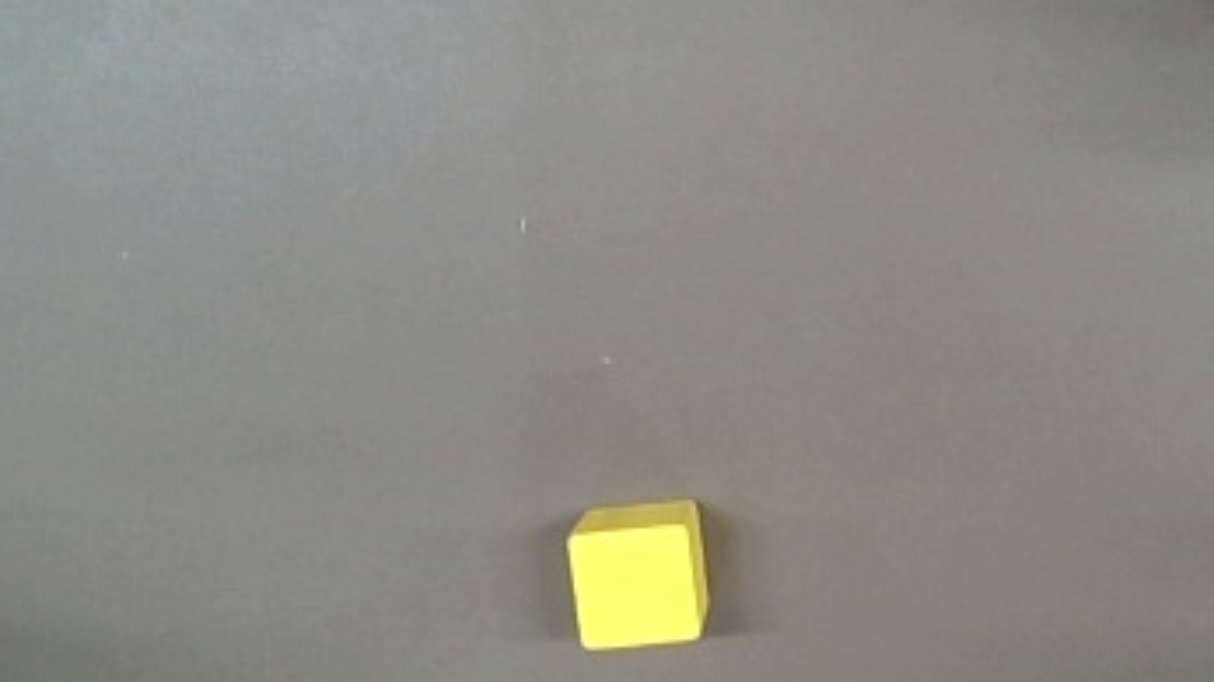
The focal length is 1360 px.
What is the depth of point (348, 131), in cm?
57.1
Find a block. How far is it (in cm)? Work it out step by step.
Pixel: (634, 575)
Endpoints: (572, 581), (708, 569)
Size in the image = √((708 - 572)² + (581 - 569)²) = 137 px
True size ≈ 5.5 cm
Depth = focal length · true size / size in the image = 1360 · 5.5 / 137 = 54.6 cm
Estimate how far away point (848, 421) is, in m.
0.59
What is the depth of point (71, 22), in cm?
56.5
